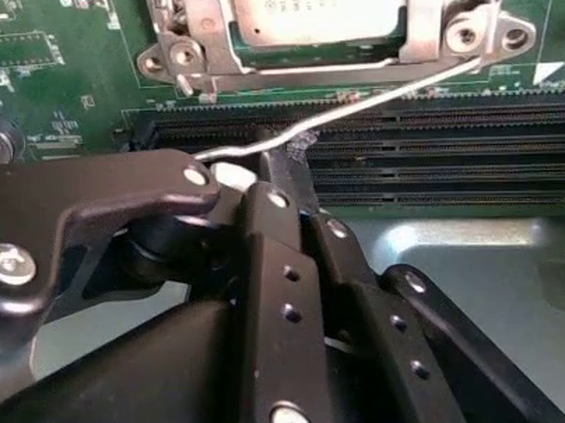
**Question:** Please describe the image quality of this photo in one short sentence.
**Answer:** The image is somewhat soft and grainy, although the main components remain discernible.

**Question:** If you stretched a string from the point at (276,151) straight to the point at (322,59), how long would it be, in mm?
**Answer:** 27 millimetres

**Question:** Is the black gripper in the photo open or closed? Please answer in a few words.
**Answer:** It appears to be closed.

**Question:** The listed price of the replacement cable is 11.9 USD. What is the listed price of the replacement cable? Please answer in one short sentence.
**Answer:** The listed price of the replacement cable is 11.9 USD.

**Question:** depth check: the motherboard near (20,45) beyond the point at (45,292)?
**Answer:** Yep.

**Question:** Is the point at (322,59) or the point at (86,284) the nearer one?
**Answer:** The point at (86,284), I think.

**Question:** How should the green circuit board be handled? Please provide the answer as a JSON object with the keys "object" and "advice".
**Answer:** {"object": "green circuit board", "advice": "Handle it gently, avoid pressing on its components, and take precautions against static discharge."}

